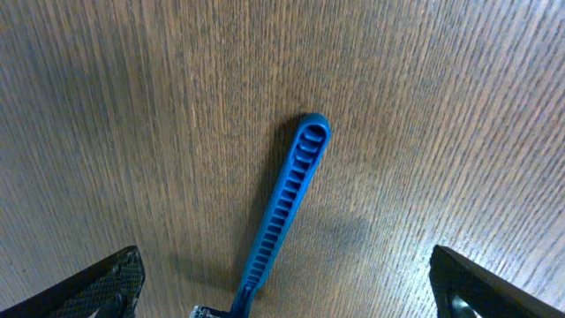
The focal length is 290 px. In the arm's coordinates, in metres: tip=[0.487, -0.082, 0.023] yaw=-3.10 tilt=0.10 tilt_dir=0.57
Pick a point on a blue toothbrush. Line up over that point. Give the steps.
Blue toothbrush: at (312, 133)
Where the gripper would land: (284, 223)
Gap right in the image ≈ 0.009 m
Gap up in the image ≈ 0.038 m
Image right, in the arm's axes = (cos(yaw), sin(yaw)) = (cos(-3.10), sin(-3.10)) = (-0.999, -0.042)
Image up, in the arm's axes = (-sin(yaw), cos(yaw)) = (0.042, -0.999)
Move = gap right · image right + gap up · image up = 0.009 · (-0.999, -0.042) + 0.038 · (0.042, -0.999) = (-0.007, -0.038) m
New position = tip + move = (0.487, -0.082) + (-0.007, -0.038) = (0.480, -0.120) m
Length of the move = √((-0.007)² + (-0.038)²) = 0.039 m
Lined up before the move (within 0.02 m)? 0.039 ≥ 0.02, so no
